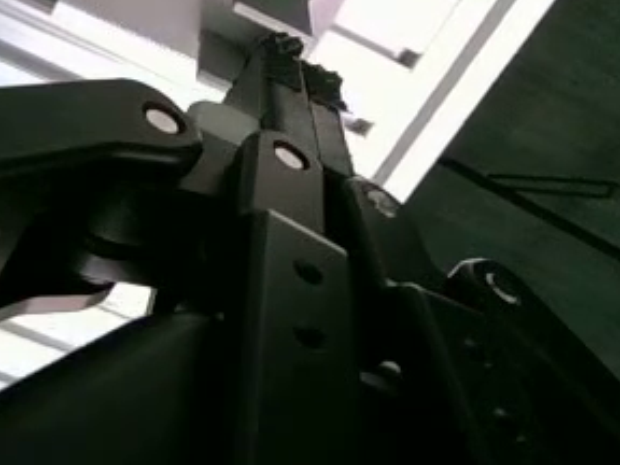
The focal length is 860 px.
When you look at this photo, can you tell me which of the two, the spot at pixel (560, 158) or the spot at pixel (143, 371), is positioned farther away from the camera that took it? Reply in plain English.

Between the spot at pixel (560, 158) and the spot at pixel (143, 371), the one lying at greater depth is the spot at pixel (560, 158).

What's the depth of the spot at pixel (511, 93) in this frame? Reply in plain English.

The distance from the camera to the spot at pixel (511, 93) is 1.342 m.

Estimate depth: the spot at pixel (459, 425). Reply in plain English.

The spot at pixel (459, 425) sits 0.085 m from the camera.

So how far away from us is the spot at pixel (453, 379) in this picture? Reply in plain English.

The distance from the camera to the spot at pixel (453, 379) is 0.090 m.

